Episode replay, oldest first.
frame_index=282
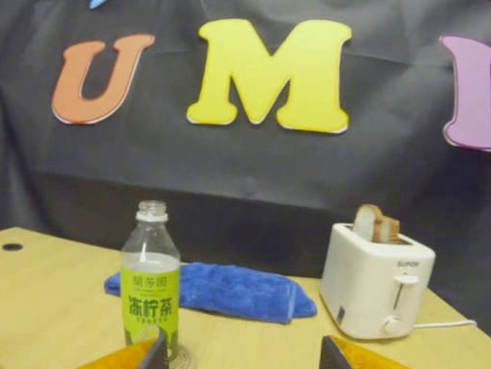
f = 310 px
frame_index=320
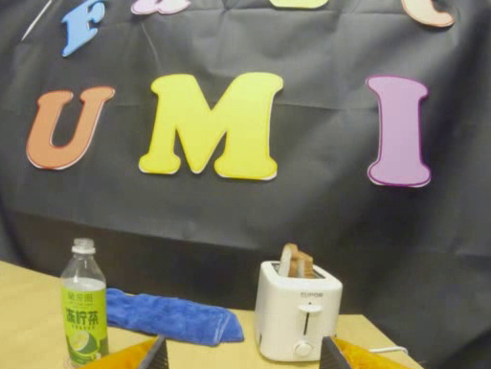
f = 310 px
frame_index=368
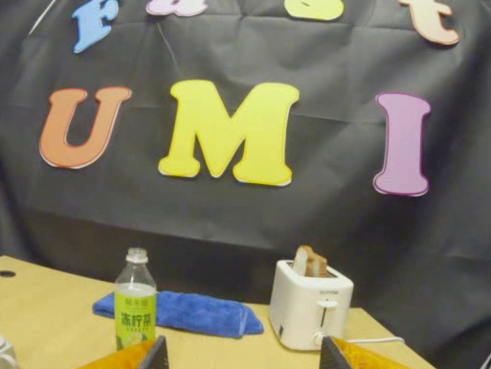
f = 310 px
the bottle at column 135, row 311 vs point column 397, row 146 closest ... the bottle at column 135, row 311
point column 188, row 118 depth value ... 83.8 centimeters
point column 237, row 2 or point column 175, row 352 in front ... point column 175, row 352
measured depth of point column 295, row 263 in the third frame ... 67.1 centimeters
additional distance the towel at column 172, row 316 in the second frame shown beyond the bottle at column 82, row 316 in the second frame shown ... 23.0 centimeters
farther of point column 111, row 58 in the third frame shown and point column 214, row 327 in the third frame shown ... point column 111, row 58 in the third frame shown
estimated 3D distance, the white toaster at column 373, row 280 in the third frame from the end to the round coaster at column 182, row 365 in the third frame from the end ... 28.1 centimeters
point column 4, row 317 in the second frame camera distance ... 39.8 centimeters
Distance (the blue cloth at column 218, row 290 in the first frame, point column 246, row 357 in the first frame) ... 16.7 centimeters
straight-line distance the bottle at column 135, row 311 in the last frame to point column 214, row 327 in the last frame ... 25.0 centimeters
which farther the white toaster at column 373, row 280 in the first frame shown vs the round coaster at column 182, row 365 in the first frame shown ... the white toaster
